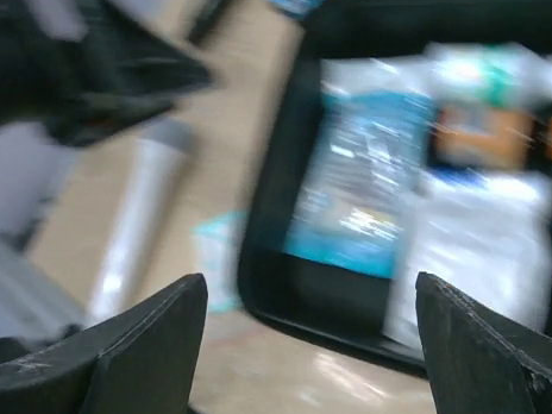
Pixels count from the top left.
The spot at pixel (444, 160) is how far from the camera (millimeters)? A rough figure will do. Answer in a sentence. The distance from the camera to the spot at pixel (444, 160) is 334 mm.
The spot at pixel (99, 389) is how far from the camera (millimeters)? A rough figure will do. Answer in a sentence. The distance from the camera to the spot at pixel (99, 389) is 77 mm.
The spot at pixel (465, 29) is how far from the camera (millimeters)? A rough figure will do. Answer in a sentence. The distance from the camera to the spot at pixel (465, 29) is 337 mm.
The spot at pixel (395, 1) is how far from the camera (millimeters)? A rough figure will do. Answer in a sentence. The distance from the camera to the spot at pixel (395, 1) is 338 mm.
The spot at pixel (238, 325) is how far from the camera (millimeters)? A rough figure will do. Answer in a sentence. The distance from the camera to the spot at pixel (238, 325) is 424 mm.
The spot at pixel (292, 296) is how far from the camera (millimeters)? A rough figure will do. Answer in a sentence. The distance from the camera to the spot at pixel (292, 296) is 390 mm.
